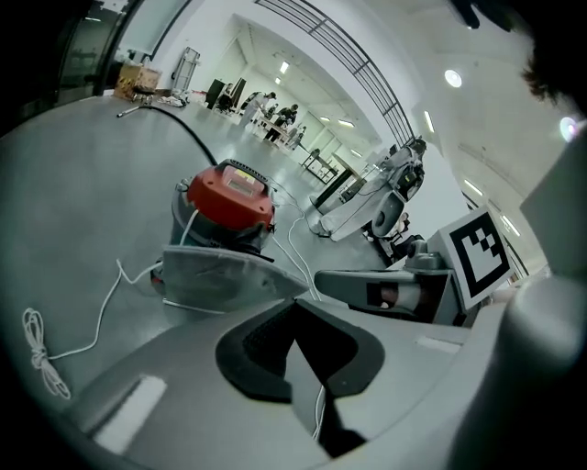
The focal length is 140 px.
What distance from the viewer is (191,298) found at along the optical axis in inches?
11.55

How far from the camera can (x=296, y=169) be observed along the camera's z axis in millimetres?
3204

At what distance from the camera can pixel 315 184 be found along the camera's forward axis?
3.44m

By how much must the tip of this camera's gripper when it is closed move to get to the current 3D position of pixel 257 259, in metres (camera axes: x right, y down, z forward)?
(-0.070, -0.006, 0.127)

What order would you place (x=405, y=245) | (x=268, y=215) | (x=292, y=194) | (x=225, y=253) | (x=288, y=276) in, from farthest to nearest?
(x=405, y=245), (x=292, y=194), (x=268, y=215), (x=288, y=276), (x=225, y=253)

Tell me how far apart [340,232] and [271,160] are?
5.916 feet

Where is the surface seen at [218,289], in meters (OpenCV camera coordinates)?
(-0.144, 0.112, 0.241)

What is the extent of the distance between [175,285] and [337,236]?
5.301ft

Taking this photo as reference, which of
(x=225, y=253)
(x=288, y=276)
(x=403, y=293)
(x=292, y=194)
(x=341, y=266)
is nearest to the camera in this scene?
(x=403, y=293)

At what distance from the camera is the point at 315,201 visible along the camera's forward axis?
7.337 feet

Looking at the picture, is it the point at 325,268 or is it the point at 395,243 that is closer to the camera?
the point at 325,268

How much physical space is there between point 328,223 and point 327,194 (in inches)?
22.88

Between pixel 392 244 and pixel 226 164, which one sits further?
pixel 392 244

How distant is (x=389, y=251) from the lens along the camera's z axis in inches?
126.94

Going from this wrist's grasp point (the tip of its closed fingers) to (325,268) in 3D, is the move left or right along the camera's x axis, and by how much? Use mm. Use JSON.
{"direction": "right", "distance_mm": 274}

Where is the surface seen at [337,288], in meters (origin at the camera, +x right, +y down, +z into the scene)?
(0.045, 0.056, 0.130)

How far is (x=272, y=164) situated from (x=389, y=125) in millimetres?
4234

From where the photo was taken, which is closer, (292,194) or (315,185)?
(292,194)

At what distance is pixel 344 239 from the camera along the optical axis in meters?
2.05

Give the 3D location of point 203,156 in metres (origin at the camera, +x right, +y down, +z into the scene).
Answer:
(-0.814, -0.695, 1.042)

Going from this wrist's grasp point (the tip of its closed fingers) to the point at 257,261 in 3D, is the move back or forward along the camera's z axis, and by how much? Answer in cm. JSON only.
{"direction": "forward", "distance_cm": 12.6}

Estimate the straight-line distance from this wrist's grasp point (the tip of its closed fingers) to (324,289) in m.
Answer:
0.04

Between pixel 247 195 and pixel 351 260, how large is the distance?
1719 mm

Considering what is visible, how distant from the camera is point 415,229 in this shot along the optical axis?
115.72 inches

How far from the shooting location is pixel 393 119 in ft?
10.20

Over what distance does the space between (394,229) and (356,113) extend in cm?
367.2

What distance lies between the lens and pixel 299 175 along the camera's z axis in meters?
2.88
